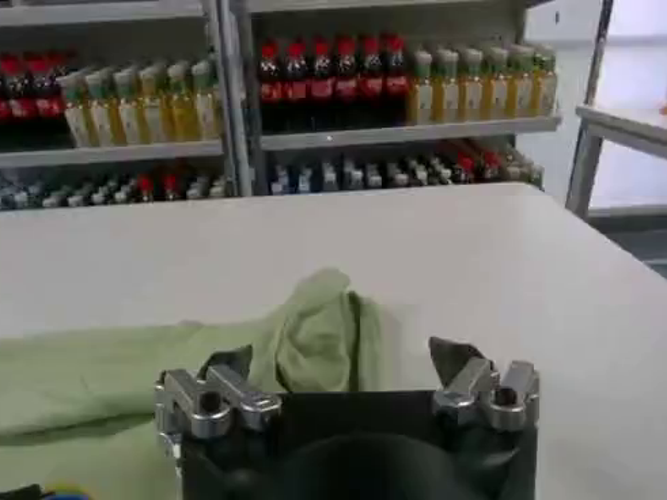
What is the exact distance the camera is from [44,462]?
9.98 inches

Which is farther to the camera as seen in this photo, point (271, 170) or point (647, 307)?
point (271, 170)

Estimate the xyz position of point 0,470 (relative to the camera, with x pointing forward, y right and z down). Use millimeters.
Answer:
(249, -189, 125)

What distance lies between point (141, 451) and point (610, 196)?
244.1 cm

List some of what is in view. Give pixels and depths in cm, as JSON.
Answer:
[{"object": "shirt", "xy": [321, 326], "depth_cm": 32.7}]

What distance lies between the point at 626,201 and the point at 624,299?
219.5 cm

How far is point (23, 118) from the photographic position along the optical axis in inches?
49.26

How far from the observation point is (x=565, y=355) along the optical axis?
31.8cm

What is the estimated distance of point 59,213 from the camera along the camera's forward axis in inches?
24.30

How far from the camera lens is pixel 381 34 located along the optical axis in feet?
4.583

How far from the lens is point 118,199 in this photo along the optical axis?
1.350 meters

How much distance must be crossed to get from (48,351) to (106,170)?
136.4cm

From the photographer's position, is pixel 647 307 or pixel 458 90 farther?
pixel 458 90

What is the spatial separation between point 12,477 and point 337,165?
1350 mm

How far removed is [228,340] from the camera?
0.342m

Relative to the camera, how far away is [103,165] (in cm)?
153.3

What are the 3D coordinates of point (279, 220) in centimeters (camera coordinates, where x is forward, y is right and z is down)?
(56.4, -6.8, -3.6)

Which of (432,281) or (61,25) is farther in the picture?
(61,25)
